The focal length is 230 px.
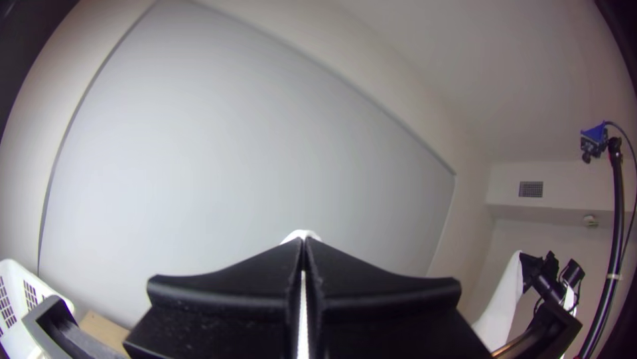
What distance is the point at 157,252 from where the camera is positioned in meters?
0.64

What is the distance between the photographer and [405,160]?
1036 mm

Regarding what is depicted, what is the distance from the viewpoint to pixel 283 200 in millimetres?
808

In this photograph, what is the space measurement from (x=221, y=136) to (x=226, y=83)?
0.668 feet

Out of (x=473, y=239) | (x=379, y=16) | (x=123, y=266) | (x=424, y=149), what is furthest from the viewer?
(x=473, y=239)

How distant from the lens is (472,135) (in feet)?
4.15

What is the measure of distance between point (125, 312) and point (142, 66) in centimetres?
93.0

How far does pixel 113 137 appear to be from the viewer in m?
0.59

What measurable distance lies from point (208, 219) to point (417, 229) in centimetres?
97.7

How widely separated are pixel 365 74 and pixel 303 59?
0.31 m

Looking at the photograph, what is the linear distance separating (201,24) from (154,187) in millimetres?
668

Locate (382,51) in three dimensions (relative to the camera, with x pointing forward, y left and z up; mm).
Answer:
(1012, -423, 698)

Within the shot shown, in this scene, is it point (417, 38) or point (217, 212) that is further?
point (417, 38)

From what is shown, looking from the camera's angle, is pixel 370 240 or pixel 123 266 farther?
pixel 370 240

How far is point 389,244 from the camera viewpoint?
98.2cm

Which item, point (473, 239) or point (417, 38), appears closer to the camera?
point (417, 38)

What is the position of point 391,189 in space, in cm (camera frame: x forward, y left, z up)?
(99.3, -40.8, -2.7)

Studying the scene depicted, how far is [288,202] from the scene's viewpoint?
81.6 centimetres

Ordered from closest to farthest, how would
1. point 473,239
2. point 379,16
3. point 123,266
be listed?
point 123,266, point 379,16, point 473,239

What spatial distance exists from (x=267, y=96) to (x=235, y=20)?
0.39 meters

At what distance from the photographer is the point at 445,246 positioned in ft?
3.80

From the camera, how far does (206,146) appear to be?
71.9cm

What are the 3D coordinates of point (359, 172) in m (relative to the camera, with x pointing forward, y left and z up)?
(0.929, -0.235, 0.047)
